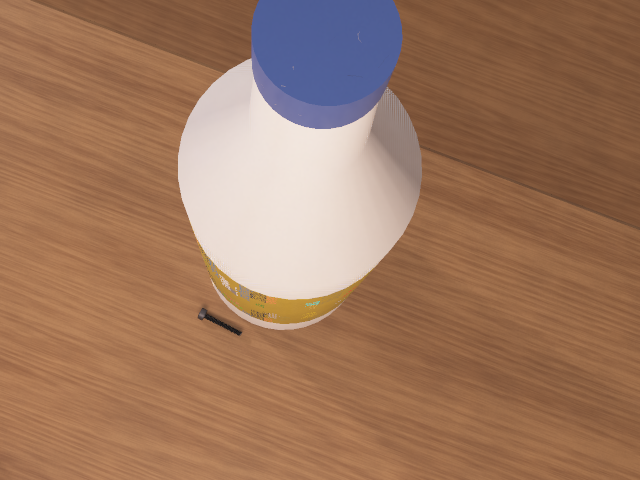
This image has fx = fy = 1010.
distance camera to the bolt near x=218, y=322 (cm) = 48.5
depth to the bottle near x=302, y=161 (cm) = 24.2
the bolt near x=218, y=322 to the bottle near x=302, y=161 straight line (cm) = 25.3
depth at point x=557, y=193 (cm) = 146.9
point x=226, y=60 depth beyond point x=377, y=167 (cm) = 119.4
